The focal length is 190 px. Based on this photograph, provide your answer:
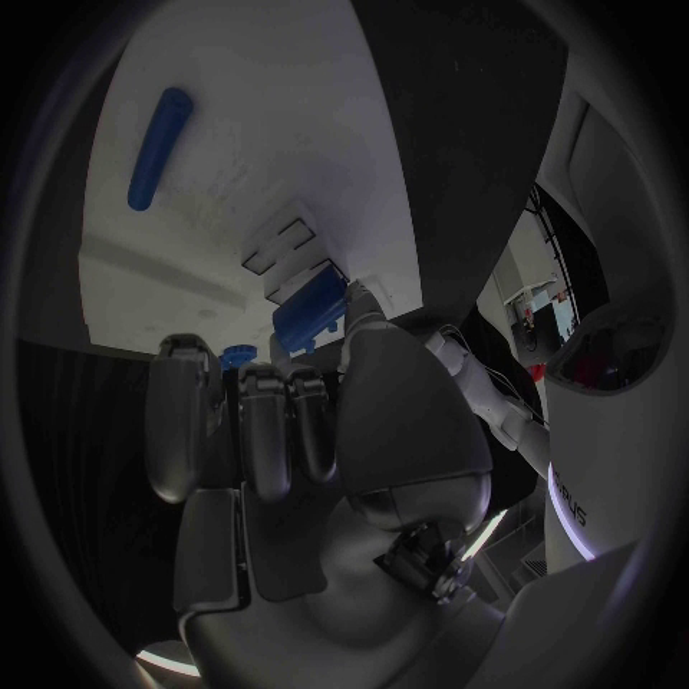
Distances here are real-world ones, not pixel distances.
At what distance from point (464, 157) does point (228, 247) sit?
0.569 ft

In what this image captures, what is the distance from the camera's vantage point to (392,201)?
0.12m

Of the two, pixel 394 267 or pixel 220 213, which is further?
pixel 394 267

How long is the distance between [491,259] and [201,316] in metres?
0.37

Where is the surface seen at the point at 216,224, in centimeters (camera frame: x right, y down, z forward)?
(-7.9, -6.2, 10.1)

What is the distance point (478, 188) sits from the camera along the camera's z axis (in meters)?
0.12

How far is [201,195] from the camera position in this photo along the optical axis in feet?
0.26

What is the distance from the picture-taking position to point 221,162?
0.231 ft

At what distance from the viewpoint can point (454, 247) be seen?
182 mm

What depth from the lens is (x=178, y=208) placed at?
0.08 m

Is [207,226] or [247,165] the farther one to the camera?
[207,226]

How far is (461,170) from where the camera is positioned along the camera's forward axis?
0.10m

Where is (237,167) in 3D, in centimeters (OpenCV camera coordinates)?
(-5.2, -7.3, 7.6)

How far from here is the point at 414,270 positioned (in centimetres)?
20.9

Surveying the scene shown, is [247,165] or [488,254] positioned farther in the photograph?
[488,254]

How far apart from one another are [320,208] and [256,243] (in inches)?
1.86

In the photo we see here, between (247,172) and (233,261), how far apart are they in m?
0.07
